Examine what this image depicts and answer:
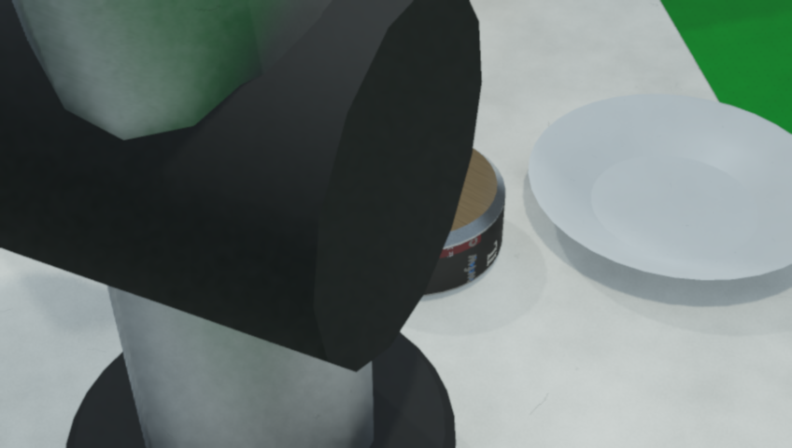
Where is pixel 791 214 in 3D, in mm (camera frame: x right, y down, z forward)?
(184, -5, 508)

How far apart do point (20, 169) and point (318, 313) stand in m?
0.084

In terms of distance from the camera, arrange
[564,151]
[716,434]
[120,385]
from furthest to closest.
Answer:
[564,151] > [716,434] > [120,385]

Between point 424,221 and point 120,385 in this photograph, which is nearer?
point 424,221

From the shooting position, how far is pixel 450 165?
0.316 m

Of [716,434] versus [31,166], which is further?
[716,434]

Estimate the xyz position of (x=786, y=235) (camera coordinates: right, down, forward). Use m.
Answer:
(0.177, 0.005, 0.495)

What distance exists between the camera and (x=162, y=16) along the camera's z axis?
0.226m

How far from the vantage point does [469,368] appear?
45.2cm

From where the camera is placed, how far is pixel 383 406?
391mm

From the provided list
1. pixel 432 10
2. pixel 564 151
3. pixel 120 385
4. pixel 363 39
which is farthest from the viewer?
pixel 564 151

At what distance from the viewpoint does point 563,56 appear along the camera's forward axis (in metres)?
0.637

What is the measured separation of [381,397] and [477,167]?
0.143 m

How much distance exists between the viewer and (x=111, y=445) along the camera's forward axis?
14.91 inches

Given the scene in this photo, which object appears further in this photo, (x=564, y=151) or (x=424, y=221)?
(x=564, y=151)

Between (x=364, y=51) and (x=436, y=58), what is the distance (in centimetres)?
4.1

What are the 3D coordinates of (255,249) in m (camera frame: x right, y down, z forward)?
(-0.032, 0.006, 0.250)

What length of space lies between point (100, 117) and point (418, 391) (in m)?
0.183

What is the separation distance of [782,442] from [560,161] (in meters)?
0.176

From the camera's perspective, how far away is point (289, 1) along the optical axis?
24.0cm

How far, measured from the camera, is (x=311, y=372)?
322mm

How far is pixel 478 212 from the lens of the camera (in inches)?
18.67

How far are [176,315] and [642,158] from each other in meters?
0.321
